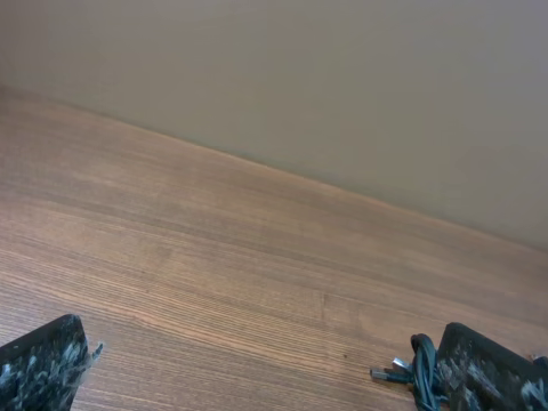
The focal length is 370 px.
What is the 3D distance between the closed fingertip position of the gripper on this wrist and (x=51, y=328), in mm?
50

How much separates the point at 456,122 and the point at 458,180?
10.4 cm

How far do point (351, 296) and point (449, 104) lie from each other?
1.183 ft

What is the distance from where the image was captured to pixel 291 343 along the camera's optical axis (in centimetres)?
31.8

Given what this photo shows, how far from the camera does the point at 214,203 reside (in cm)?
47.4

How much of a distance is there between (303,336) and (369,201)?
34.9 cm

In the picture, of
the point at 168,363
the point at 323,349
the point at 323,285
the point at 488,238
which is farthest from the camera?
the point at 488,238

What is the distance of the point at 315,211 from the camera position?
0.536 metres

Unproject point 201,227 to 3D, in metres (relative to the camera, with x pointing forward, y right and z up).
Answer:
(0.420, -0.083, -0.025)

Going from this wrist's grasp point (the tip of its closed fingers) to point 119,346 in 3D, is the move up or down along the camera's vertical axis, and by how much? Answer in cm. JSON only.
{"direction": "down", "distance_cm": 6.9}

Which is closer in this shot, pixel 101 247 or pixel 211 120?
pixel 101 247

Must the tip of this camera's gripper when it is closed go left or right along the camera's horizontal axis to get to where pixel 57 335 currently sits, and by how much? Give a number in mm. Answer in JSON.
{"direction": "left", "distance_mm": 46}

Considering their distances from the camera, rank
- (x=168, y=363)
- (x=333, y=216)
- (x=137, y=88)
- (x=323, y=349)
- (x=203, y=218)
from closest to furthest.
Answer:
(x=168, y=363) → (x=323, y=349) → (x=203, y=218) → (x=333, y=216) → (x=137, y=88)

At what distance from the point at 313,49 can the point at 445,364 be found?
0.529m

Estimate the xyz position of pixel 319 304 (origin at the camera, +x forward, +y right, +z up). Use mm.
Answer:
(372, 45, -99)

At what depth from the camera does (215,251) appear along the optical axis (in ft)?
1.285

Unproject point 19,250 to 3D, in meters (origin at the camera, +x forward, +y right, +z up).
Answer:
(0.313, -0.219, -0.039)

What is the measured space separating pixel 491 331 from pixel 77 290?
430 millimetres

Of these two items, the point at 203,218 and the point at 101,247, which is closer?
the point at 101,247

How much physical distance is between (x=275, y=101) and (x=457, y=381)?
542 millimetres

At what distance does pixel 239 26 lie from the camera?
537 millimetres

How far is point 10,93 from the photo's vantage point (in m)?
0.569

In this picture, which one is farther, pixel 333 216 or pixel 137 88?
pixel 137 88

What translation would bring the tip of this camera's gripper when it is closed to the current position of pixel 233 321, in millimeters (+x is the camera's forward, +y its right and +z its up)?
(225, -33, -66)

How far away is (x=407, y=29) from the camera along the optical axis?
0.526 metres

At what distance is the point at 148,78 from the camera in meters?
0.580

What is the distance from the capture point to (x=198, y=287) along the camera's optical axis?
0.340 metres
